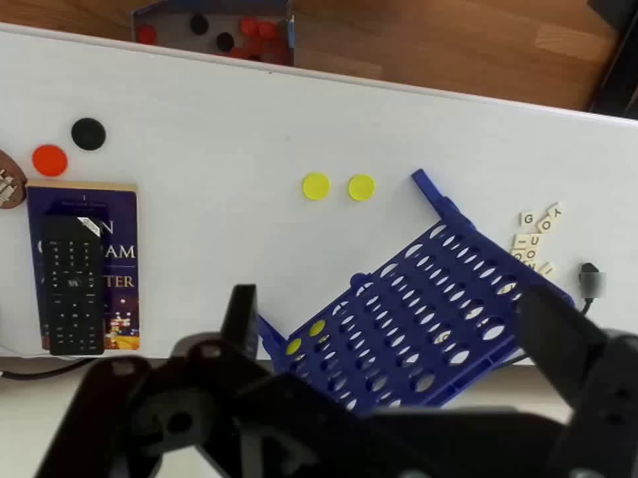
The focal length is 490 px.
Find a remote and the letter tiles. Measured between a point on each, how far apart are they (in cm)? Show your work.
Remote: at (72, 291), depth: about 53.4 cm
Letter tiles: at (529, 218), depth: about 61.7 cm
Offset across the image: about 54.5 cm
Depth offset = 61.7 - 53.4 = 8.3 cm
Distance = sqrt(offset across the image^2 + depth offset^2) = sqrt(54.5^2 + 8.3^2) = 55.1 cm
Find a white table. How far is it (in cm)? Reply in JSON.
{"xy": [216, 199], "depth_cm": 55.0}
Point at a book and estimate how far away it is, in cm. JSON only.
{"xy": [121, 299], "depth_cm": 56.9}
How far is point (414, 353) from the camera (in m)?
0.421
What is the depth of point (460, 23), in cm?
114.9
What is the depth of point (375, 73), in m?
1.161
